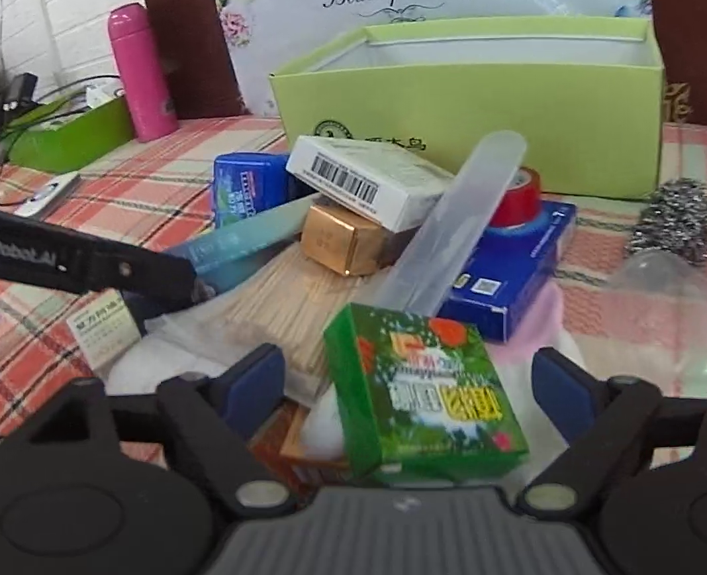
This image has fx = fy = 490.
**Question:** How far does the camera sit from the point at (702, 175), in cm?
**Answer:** Roughly 27.3cm from the viewpoint.

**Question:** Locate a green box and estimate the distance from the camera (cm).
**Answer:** (424, 395), 15.3cm

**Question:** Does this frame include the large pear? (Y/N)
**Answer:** N

